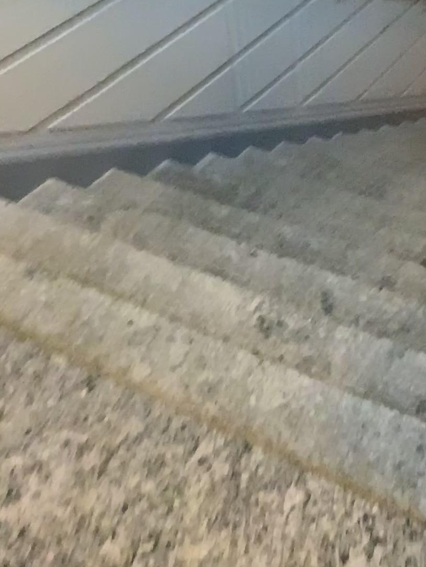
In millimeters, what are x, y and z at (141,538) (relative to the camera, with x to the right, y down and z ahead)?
(-127, 456, 1508)

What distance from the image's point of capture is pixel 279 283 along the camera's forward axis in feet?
8.63

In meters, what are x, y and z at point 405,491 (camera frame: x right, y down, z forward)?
(0.39, 0.42, 1.67)

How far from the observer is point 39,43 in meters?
3.09

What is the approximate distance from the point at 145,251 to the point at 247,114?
6.36 ft

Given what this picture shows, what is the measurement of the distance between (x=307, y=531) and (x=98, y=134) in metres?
2.37

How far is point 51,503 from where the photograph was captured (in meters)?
1.59

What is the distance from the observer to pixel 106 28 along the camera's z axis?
3.36 metres

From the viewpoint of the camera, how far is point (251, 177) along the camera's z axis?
3.89m

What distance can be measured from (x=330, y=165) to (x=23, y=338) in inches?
106

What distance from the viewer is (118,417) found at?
1733 millimetres

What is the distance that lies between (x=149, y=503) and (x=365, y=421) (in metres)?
0.55

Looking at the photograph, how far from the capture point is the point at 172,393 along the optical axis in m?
1.78

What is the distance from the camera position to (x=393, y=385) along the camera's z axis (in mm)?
2059

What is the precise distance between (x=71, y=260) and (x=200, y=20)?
5.85 ft

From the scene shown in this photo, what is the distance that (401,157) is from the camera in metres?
4.88

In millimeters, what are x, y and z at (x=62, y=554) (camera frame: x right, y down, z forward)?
(-265, 481, 1504)
